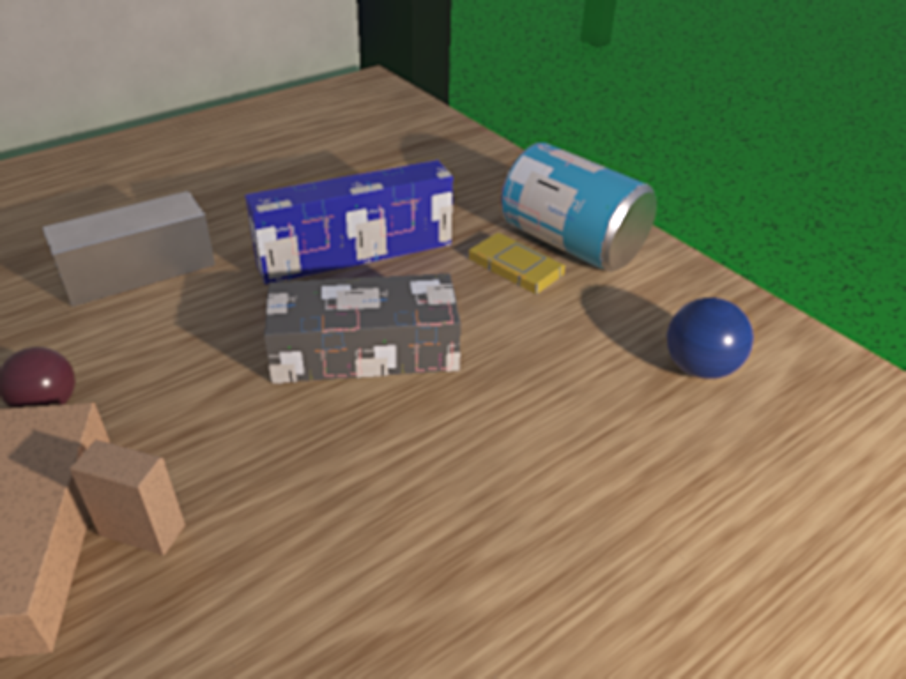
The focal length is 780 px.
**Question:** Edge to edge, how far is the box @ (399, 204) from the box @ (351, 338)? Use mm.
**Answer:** 57

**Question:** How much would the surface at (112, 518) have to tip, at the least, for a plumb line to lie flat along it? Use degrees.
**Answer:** 0

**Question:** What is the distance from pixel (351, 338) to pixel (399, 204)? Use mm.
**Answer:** 151

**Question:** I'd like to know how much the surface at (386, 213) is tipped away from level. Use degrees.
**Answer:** 90

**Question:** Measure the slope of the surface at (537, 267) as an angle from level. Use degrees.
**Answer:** 0

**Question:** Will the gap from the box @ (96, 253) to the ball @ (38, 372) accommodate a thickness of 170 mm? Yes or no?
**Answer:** no

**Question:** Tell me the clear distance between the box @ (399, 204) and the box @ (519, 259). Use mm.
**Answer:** 25

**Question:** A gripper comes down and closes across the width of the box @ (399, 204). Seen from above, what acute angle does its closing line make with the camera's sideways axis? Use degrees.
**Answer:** 65

